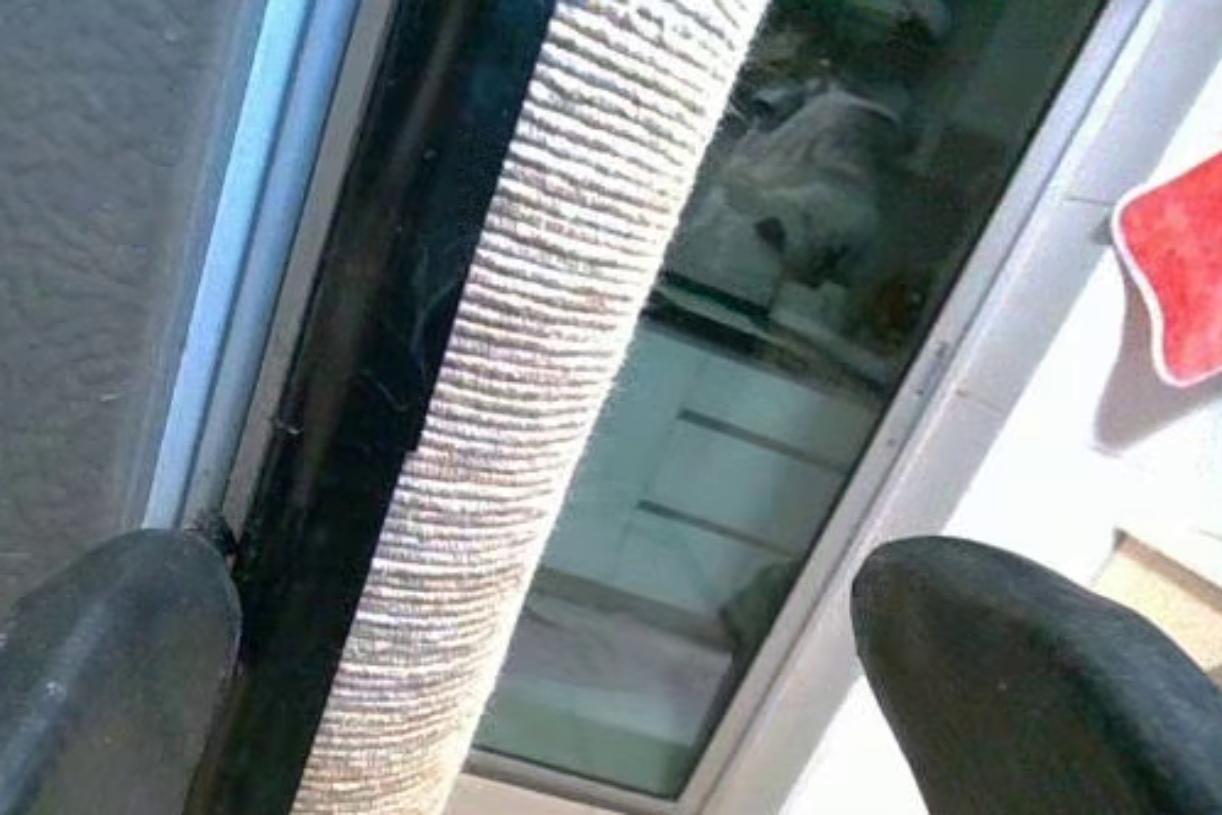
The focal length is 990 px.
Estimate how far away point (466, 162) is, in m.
0.086
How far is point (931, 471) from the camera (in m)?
1.081
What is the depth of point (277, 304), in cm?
9.4
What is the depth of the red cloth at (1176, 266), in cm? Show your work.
Real span ≈ 20.0 cm
Edge pixels: (1176, 177), (1176, 385)
Apparent span = 385 - 177 = 208 px
Depth = focal length · real span / apparent span = 990 · 20.0 / 208 = 95.2 cm
